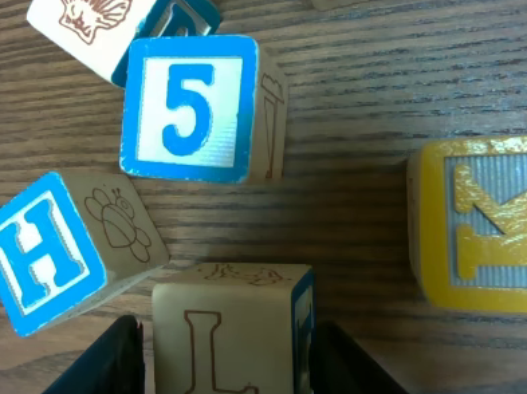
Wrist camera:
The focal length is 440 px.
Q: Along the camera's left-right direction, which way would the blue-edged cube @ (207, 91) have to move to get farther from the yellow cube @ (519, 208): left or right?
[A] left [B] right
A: [A] left
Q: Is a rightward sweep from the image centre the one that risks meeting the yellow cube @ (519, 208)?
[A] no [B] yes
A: [B] yes
